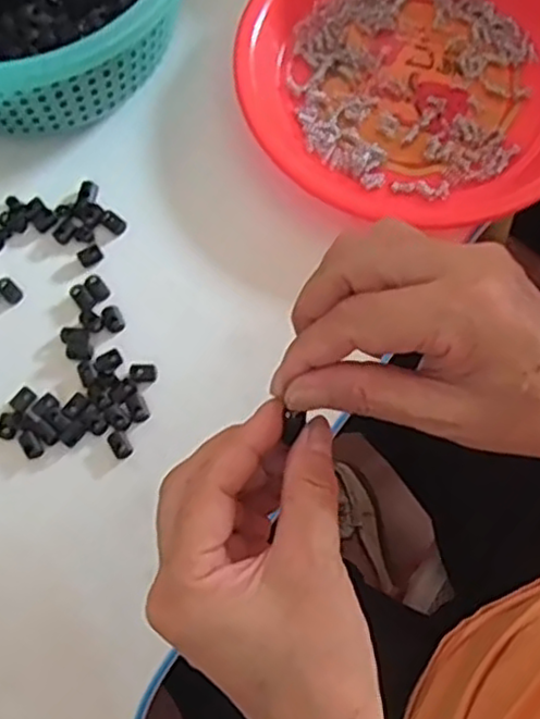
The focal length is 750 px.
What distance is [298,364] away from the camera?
264 mm

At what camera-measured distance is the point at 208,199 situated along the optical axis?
48.8 centimetres

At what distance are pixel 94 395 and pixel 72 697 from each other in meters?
0.169

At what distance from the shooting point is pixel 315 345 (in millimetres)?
259

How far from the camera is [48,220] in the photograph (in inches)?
19.28

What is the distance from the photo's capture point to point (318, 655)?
0.782 ft

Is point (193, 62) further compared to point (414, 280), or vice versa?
point (193, 62)

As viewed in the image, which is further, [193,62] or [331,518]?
[193,62]

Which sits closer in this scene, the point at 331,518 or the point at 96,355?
the point at 331,518

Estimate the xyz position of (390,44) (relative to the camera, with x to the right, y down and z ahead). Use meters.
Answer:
(0.082, -0.207, 0.524)

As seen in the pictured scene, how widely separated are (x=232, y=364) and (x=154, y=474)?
0.258 feet

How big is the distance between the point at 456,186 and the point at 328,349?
261 mm

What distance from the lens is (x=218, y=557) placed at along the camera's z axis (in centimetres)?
25.0

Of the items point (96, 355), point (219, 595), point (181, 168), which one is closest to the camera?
point (219, 595)

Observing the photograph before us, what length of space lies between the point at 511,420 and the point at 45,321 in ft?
1.004

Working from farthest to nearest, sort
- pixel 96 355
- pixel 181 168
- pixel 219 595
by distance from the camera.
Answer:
pixel 181 168
pixel 96 355
pixel 219 595

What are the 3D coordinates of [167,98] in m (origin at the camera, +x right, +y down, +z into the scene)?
(-0.065, -0.165, 0.512)

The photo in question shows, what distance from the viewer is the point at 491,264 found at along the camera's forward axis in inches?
9.69

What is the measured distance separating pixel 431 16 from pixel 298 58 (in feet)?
0.319

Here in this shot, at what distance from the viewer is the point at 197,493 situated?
0.848ft

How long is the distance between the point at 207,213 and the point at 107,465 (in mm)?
171

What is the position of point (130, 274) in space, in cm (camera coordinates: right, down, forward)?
(-8.4, -4.9, 47.2)

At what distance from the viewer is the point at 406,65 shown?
51.7cm
